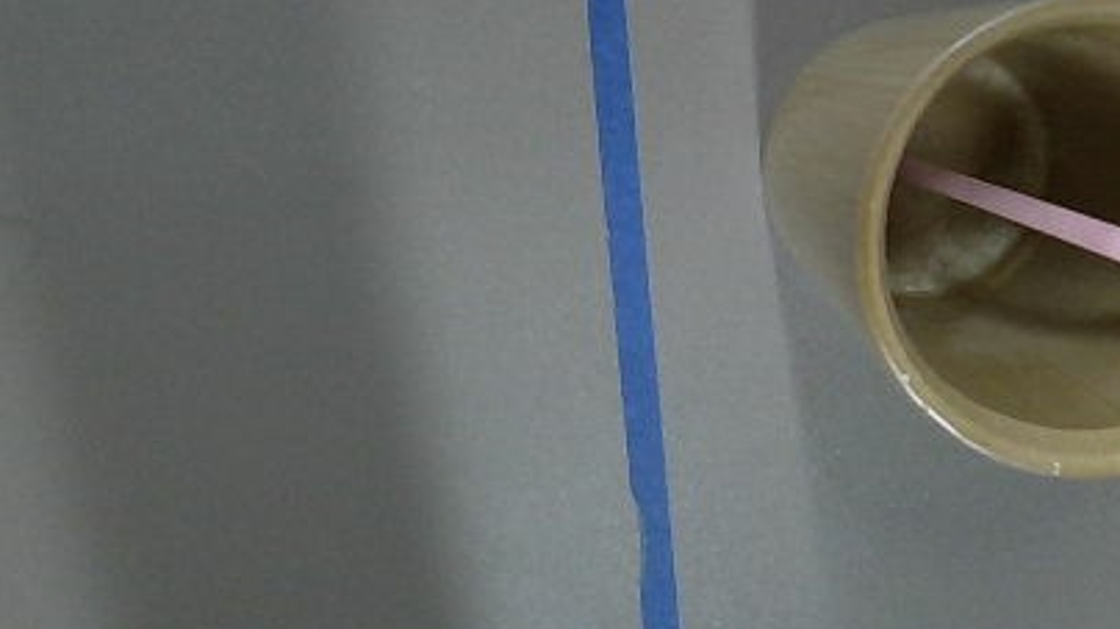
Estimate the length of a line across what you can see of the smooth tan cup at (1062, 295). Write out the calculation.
True size ≈ 7.9 cm
Edges: (1023, 4), (1087, 473)
Apparent size = √((1087 − 1023)² + (473 − 4)²) = 473 px
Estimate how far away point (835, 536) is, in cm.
34.9
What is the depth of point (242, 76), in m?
0.328
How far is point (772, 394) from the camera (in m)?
0.344
